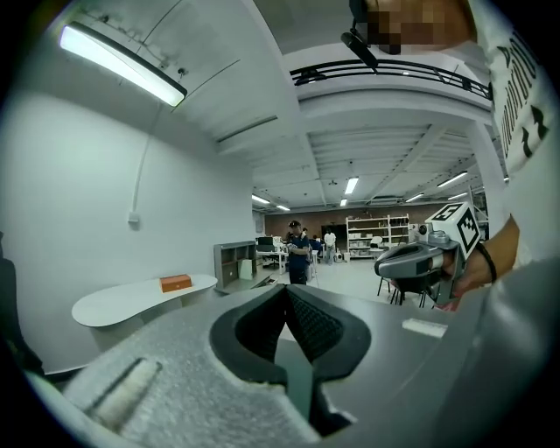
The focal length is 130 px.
Depth difference? pixel x=272, y=197 vs. the orange box at x=176, y=283. Measure in m. Reply in plain English. The camera's distance to pixel x=272, y=197 is greater than its distance to the orange box at x=176, y=283 by 4.06 m.
What is the depth value of pixel x=253, y=166 in m? Reply in plain English. In this image, the depth of pixel x=253, y=166 is roughly 2.74 m.
camera to pixel x=190, y=205 longer than camera to pixel x=374, y=281? Return a boolean. False
Would you say pixel x=380, y=245 is behind pixel x=186, y=153, depth-wise, from the camera's view? Return a boolean. True
